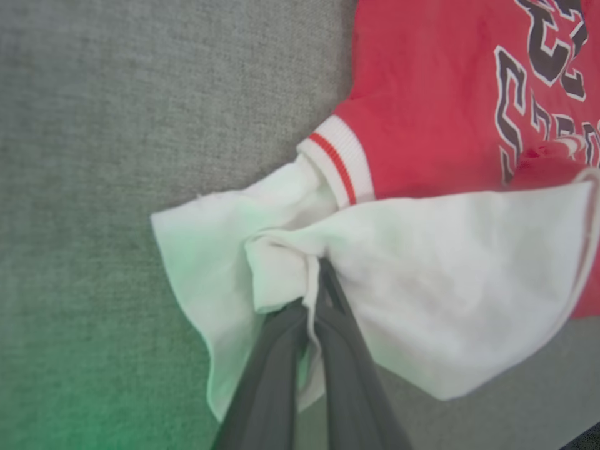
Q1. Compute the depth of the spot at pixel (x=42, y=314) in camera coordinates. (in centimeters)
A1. 6.9 centimeters

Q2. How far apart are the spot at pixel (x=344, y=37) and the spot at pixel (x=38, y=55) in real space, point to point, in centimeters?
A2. 9.3 centimeters

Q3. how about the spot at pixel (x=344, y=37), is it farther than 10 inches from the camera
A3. Nope

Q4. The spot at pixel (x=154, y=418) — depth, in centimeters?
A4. 7.7 centimeters

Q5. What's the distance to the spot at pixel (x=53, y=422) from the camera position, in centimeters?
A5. 6.8 centimeters

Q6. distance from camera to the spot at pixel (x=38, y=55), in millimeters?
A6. 75 millimeters

